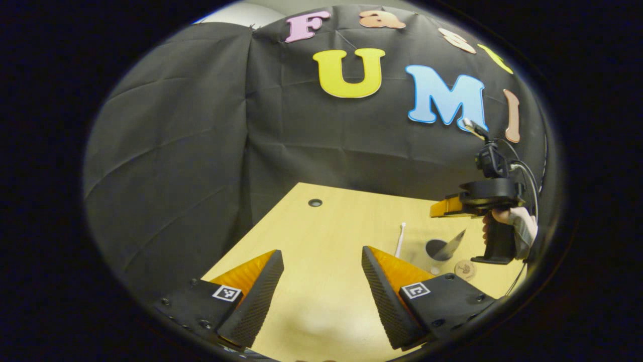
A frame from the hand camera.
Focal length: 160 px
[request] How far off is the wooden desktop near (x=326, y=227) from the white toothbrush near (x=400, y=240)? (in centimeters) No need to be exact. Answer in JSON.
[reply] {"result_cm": 25}
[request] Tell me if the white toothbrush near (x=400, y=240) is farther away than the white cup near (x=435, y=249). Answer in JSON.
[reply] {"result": true}
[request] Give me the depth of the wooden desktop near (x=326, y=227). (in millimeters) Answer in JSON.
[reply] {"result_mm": 506}
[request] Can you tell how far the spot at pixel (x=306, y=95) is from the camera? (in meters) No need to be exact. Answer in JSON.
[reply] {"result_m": 0.70}
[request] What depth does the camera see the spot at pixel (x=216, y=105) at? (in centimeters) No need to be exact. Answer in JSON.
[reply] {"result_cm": 61}
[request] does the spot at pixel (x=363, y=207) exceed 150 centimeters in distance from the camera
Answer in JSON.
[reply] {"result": false}
